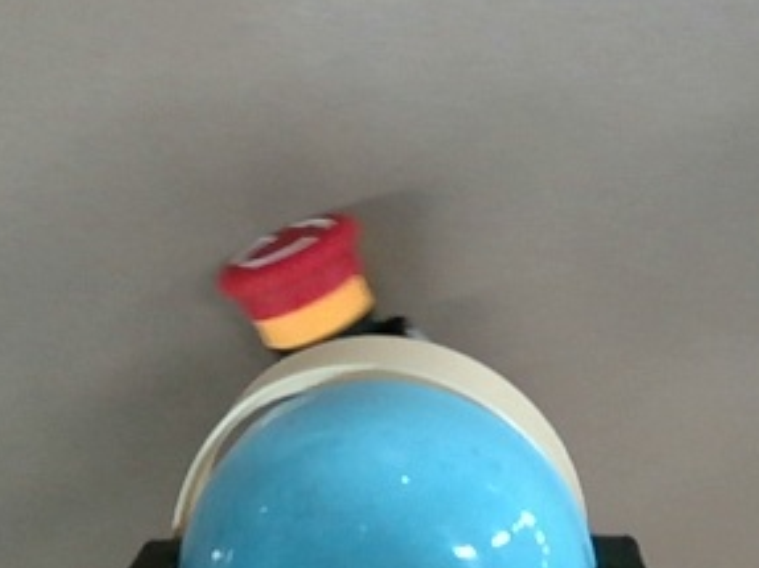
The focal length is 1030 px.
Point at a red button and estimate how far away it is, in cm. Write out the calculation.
Location: (294, 265)
Edges: (233, 297), (359, 234)
Span in the image = sqrt((359 - 233)**2 + (297 - 234)**2) = 141 px
Real span ~ 3.5 cm
Depth = focal length * real span / span in the image = 1030 * 3.5 / 141 = 25.6 cm
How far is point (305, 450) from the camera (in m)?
0.13
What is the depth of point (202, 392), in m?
0.29
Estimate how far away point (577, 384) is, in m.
0.29
